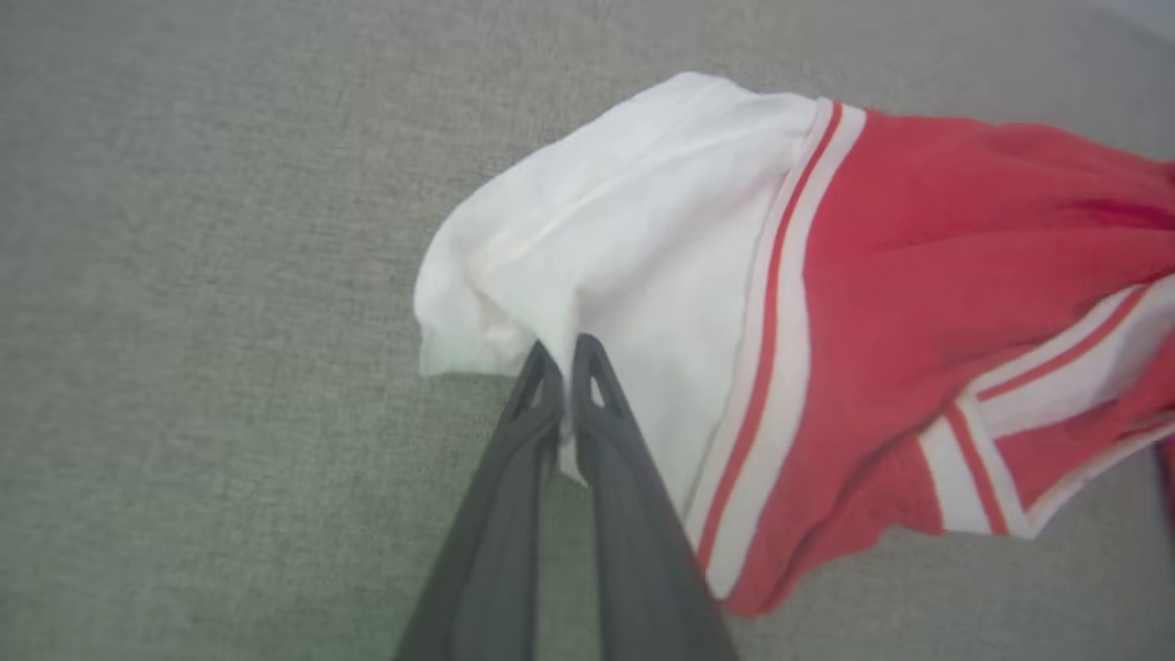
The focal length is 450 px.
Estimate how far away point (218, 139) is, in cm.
13.3
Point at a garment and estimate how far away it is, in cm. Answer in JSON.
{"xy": [867, 285], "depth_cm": 13.8}
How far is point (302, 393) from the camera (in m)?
0.12
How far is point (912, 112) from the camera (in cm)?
18.6
